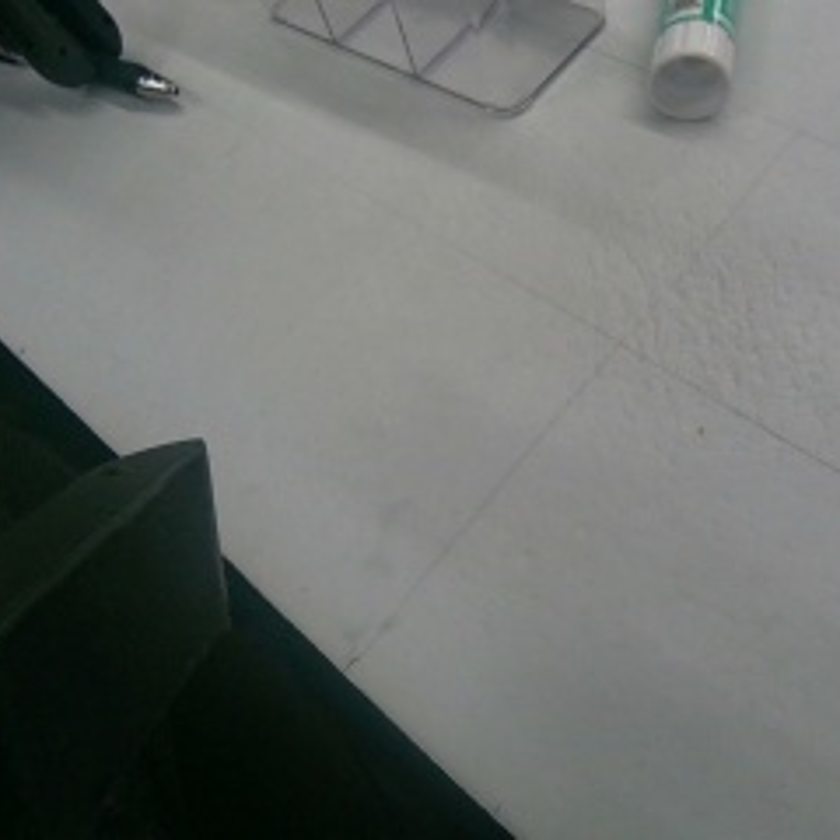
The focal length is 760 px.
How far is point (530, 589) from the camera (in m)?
0.182
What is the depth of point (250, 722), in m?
0.180
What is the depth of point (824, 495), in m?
0.181
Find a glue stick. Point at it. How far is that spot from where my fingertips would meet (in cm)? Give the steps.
Where the fingertips would meet: at (583, 463), depth ≈ 11.2 cm
Glue stick: at (691, 61), depth ≈ 22.0 cm
Ahead = object depth − fingertip depth = 22.0 − 11.2 = 10.8 cm
Right of the fingertips ≈ 4.0 cm
Down from the fingertips ≈ -11.0 cm
Total distance = √(ahead² + right² + down²) = √(10.8² + 4.0² + (-11.0)²) = 15.9 cm
